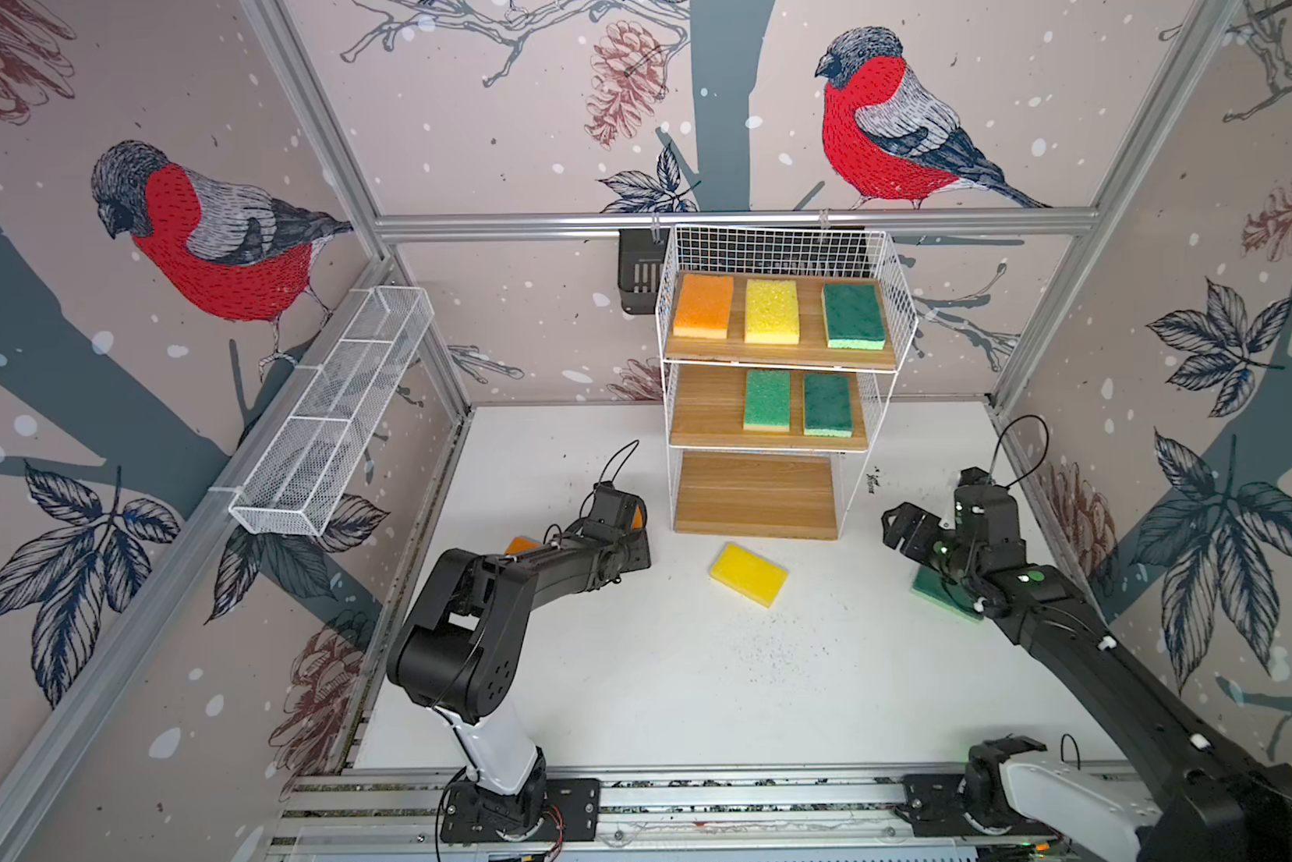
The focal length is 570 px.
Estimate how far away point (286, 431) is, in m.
0.71
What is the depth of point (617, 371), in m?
1.22
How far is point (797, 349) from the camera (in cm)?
72.4
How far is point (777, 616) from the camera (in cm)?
92.5
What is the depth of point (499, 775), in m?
0.60
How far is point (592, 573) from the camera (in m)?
0.69
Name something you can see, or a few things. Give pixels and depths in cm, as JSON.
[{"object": "dark green sponge carried", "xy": [853, 318], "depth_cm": 73.4}, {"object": "dark green sponge front", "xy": [827, 399], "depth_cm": 86.2}, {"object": "orange sponge", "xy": [703, 309], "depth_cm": 74.7}, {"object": "top wooden shelf board", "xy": [812, 345], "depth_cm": 72.7}, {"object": "aluminium mounting rail", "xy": [631, 807], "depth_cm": 76.2}]
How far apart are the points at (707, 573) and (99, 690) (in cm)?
71.6
